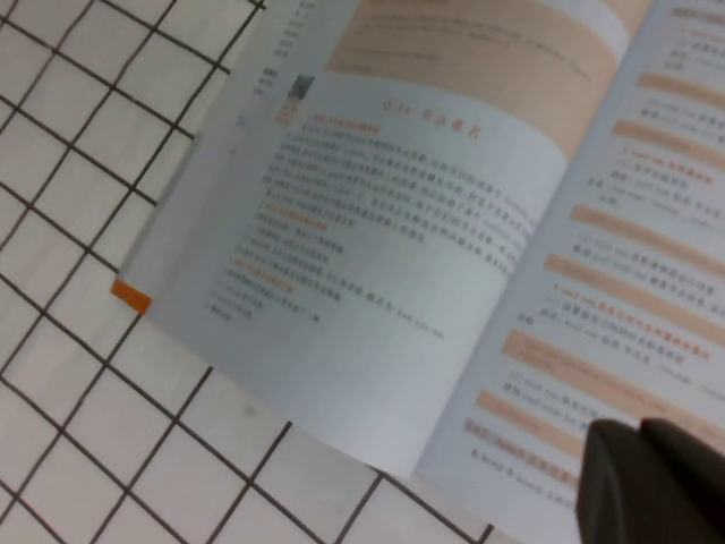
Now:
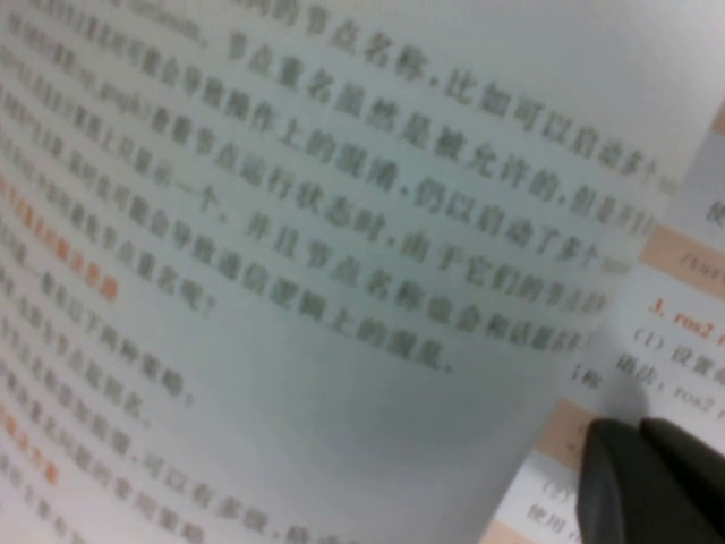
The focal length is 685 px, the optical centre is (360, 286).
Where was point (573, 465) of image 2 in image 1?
[533, 379]
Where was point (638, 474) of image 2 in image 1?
on the gripper
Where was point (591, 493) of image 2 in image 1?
on the gripper
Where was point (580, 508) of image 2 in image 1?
on the gripper
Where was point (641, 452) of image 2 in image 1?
on the gripper
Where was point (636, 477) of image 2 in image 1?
on the gripper
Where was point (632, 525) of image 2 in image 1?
on the gripper
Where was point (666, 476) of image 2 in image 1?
on the gripper
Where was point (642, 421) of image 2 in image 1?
on the gripper
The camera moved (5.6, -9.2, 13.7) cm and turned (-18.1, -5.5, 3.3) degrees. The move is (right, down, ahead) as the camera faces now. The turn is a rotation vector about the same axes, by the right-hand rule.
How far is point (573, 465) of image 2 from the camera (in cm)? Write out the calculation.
Same point in image 1: (533, 379)
Lens distortion: small
Without the rotation = (533, 379) rotated by (18.1, 5.5, -3.3) degrees = (606, 148)
Shift in y = 148 - 465 = -317 px
Pixels from centre = 148 - 286 = -138 px
Depth = (focal length * move down - pixels from centre * move ahead) / shift = (685 * (-9.2) - (-138) * 13.7) / (-317) = (-6302 - (-1890.6)) / (-317) = -4411.4 / (-317) = 13.9 cm
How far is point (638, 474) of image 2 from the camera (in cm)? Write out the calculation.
Same point in image 1: it moves with the camera, so can't triangulate
Depth ≈ 9.5 cm
